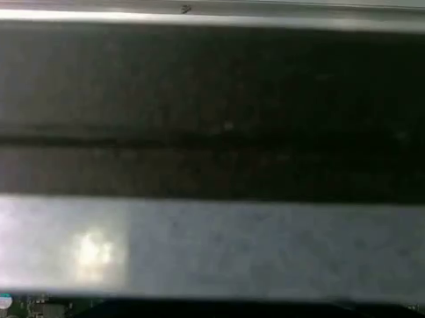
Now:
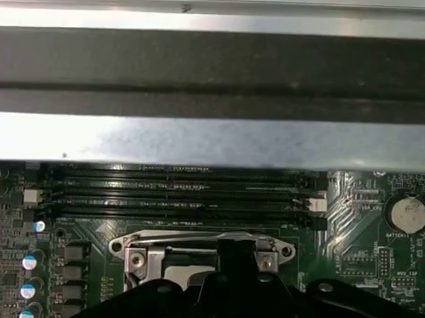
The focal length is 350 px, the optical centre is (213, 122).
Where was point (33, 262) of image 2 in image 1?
[8, 300]
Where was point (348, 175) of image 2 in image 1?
hidden
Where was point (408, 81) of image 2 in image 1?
on the gripper
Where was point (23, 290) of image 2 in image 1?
out of view
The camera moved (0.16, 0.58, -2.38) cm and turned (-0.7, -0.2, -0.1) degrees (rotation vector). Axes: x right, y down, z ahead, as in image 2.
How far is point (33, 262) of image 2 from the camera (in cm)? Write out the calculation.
In image 1: (8, 300)
Lens distortion: small
With the camera's turn undone = (8, 300) rotated by (0.7, 0.2, 0.1) degrees = (11, 294)
Shift in y = 294 - 262 = 32 px
Pixels from centre = 294 - 122 = 172 px
Depth = (focal length · move down - pixels from centre · move ahead) / shift = (350 · 0.58 - 172 · (-2.38)) / 32 = (203 - (-409.36)) / 32 = 612.36 / 32 = 19.1 cm
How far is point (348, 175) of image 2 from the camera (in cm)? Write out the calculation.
In image 1: hidden, so can't triangulate
Estimated depth ≈ 19.6 cm
